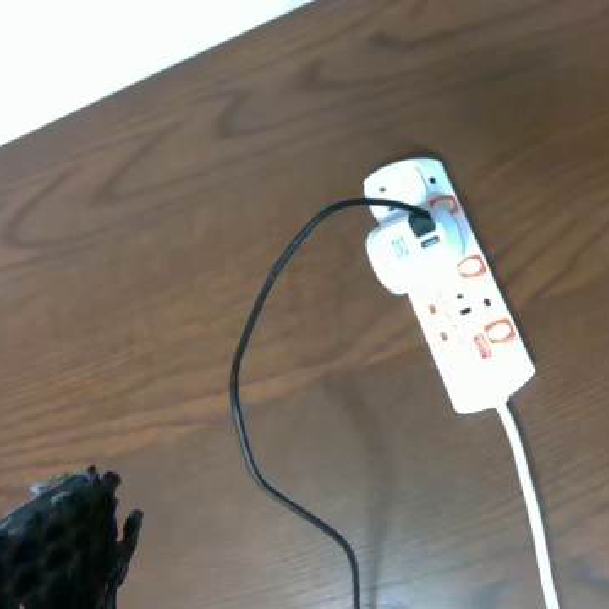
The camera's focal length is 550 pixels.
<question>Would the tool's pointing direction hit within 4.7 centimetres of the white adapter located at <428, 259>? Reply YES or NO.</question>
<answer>NO</answer>
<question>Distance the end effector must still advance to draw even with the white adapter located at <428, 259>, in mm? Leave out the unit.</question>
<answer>297</answer>
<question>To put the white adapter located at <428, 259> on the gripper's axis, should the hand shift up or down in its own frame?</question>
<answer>down</answer>
